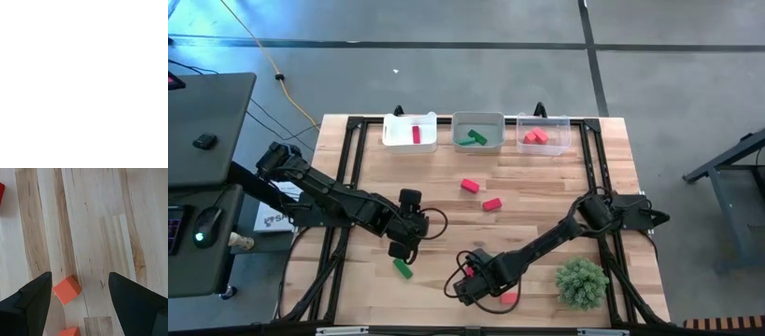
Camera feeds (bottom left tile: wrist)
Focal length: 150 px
How wide is the coral cube located at (67, 290) from the gripper's point of view? Measure in mm. -> Side to side, the width of the coral cube located at (67, 290) is about 36 mm.
